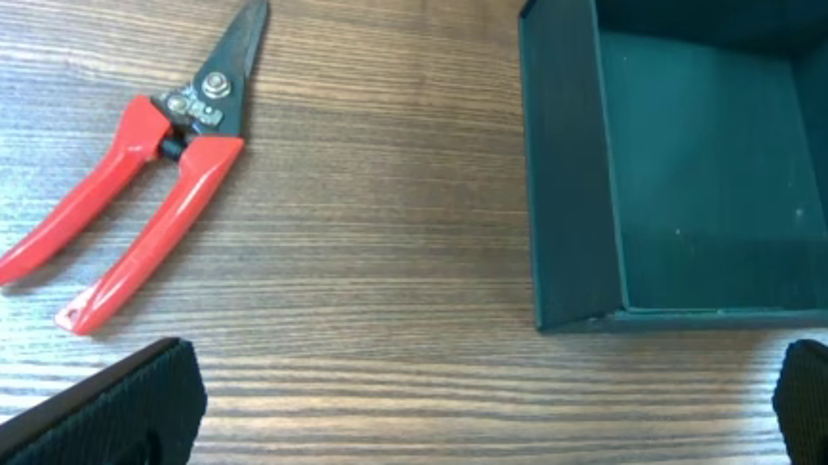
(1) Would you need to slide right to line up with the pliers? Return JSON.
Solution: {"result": false}
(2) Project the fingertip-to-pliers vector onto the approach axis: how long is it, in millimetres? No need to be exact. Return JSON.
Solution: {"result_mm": 177}
